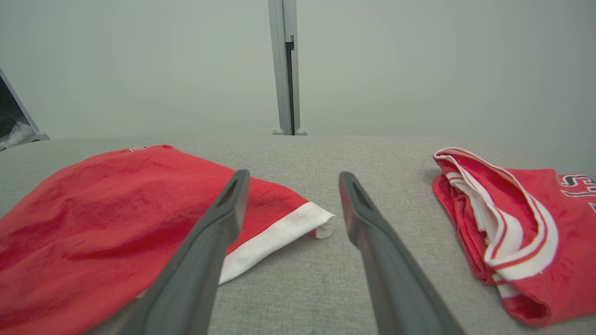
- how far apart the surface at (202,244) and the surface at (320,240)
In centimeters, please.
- ~15.4 cm.
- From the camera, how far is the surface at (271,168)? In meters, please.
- ~0.309 m.
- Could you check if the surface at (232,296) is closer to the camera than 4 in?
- No.
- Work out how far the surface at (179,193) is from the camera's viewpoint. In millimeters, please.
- ~190 mm.
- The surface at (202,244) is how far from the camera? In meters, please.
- ~0.068 m.
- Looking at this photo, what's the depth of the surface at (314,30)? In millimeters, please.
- ~553 mm.
